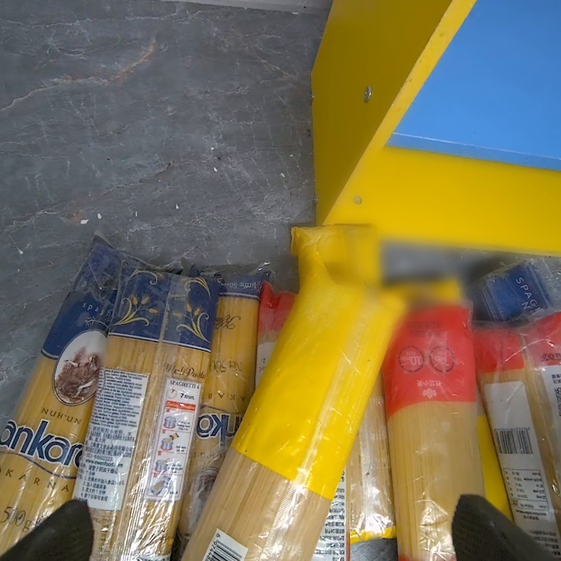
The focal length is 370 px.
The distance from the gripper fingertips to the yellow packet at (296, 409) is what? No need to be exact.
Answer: 18 cm
